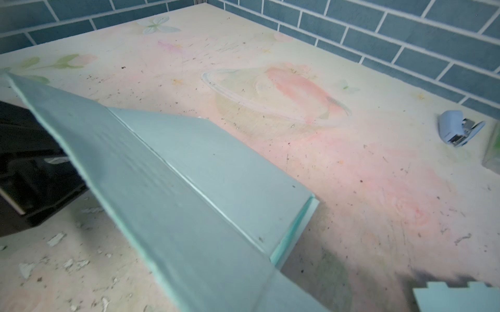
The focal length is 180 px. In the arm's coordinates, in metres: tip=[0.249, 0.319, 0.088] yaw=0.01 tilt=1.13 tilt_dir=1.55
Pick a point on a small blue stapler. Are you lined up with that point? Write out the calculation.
Small blue stapler: pixel (457, 128)
Going straight down, the gripper lands at: (247, 282)
Gap right in the image ≈ 0.316 m
Gap up in the image ≈ 0.183 m
Image right, in the arm's axes = (cos(yaw), sin(yaw)) = (cos(0.01), sin(0.01)) = (1.000, 0.010)
Image up, in the arm's axes = (-sin(yaw), cos(yaw)) = (-0.010, 1.000)
Move = gap right * image right + gap up * image up = 0.316 * (1.000, 0.010) + 0.183 * (-0.010, 1.000) = (0.314, 0.186) m
Goal = tip + move = (0.249, 0.319) + (0.314, 0.186) = (0.563, 0.505) m
Distance to move = sqrt(0.314^2 + 0.186^2) = 0.365 m
Lined up (within 0.02 m)? 0.365 >= 0.02, so no
